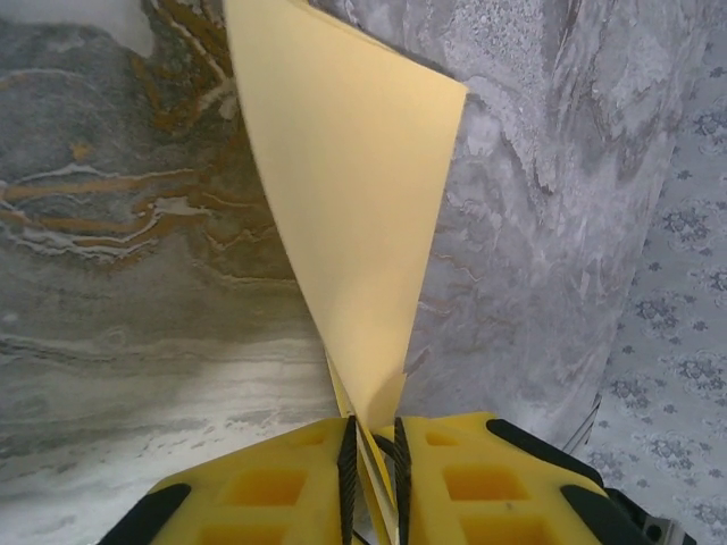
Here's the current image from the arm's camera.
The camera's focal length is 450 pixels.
Operator: Please tell me whether the spot at pixel <345, 298> or the spot at pixel <453, 135> is farther from the camera.
Robot: The spot at pixel <453, 135>
Operator: Guess how far the spot at pixel <8, 130> is from the lens.
Robot: About 2.5 inches
Operator: Find the depth of the spot at pixel <558, 179>.
Robot: About 9.5 inches
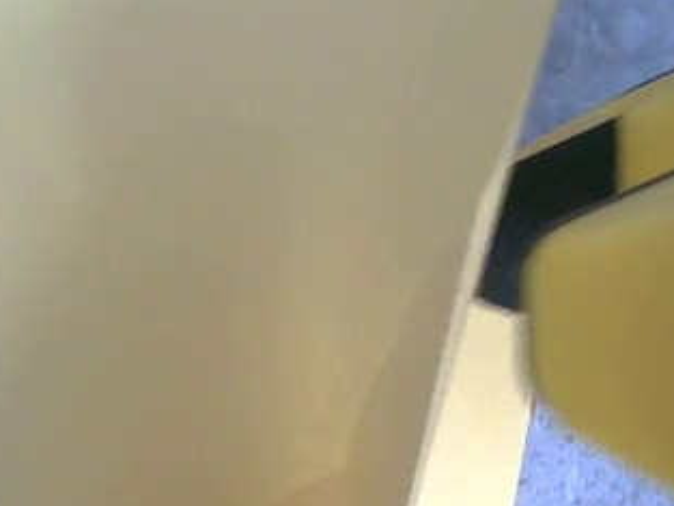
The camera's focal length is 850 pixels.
Operator: Please tell me whether the spot at pixel <216, 162> or the spot at pixel <530, 298> is farther from the camera.
Robot: The spot at pixel <216, 162>
Operator: Guess how far the spot at pixel <293, 289> is from the lens.
Robot: About 4.2 inches
Operator: Find the depth of the spot at pixel <511, 35>.
Robot: About 5.8 inches
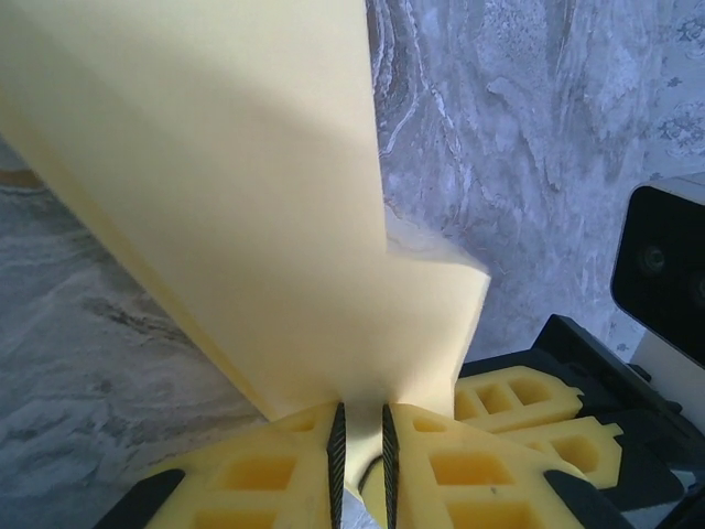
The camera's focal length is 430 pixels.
Operator: Please tell me whether the spot at pixel <647, 272> or the spot at pixel <359, 376> is farther from the camera.
Robot: The spot at pixel <647, 272>
Operator: Guess how far the spot at pixel <56, 472> is from the lens.
Robot: About 2.5 inches
Operator: Find the depth of the spot at pixel <303, 412>.
Robot: About 3.3 inches
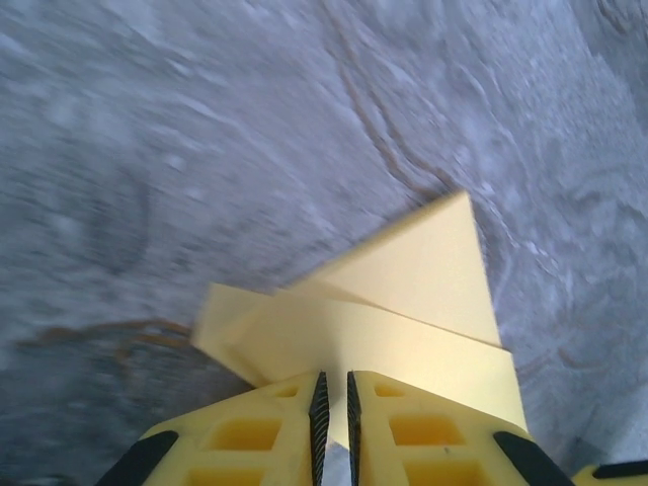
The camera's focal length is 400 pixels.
Operator: Please tell me whether the spot at pixel <566, 318> or the spot at pixel <285, 209> is farther from the camera.
Robot: The spot at pixel <566, 318>
Operator: Guess how far the spot at pixel <277, 221> is from the lens.
Robot: About 3.4 inches
Operator: Find the depth of the spot at pixel <488, 238>.
Robot: About 5.0 inches
